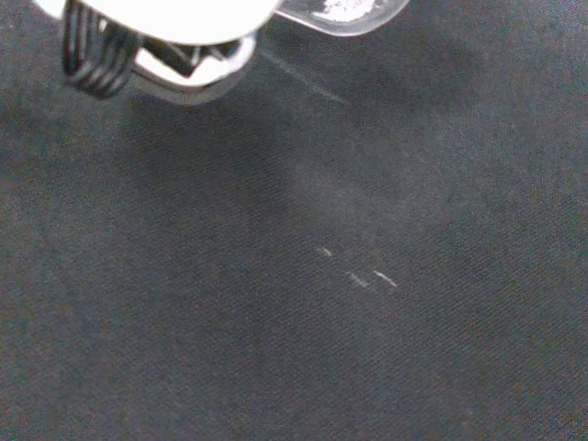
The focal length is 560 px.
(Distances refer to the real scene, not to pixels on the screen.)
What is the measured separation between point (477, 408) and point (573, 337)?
0.100 feet

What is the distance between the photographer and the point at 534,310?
130mm

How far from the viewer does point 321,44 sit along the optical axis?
147 millimetres

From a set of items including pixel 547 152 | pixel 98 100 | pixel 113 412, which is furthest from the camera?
pixel 547 152

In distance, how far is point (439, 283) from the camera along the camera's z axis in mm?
128

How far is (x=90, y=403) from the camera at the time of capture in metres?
0.105

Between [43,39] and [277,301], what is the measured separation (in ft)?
0.266

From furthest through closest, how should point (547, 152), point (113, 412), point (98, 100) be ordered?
point (547, 152), point (98, 100), point (113, 412)

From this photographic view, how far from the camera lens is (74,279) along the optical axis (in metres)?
0.112

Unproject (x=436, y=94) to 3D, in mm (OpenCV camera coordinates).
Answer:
(37, -34, 148)

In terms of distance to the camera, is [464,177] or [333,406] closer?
[333,406]

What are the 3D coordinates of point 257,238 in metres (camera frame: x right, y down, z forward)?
(-0.009, 0.004, 0.123)

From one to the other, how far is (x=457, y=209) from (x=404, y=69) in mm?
41

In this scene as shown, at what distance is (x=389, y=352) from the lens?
0.120m

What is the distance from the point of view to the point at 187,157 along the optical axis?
5.01 inches

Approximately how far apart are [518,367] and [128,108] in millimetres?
105

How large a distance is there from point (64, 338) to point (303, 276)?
4.9 cm

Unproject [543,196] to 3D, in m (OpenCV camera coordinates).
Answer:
(0.062, -0.006, 0.143)

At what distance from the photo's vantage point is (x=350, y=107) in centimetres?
14.1

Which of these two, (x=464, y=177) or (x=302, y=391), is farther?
(x=464, y=177)

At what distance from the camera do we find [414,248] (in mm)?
130

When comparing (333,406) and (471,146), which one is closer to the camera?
(333,406)

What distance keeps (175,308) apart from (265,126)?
0.048 metres
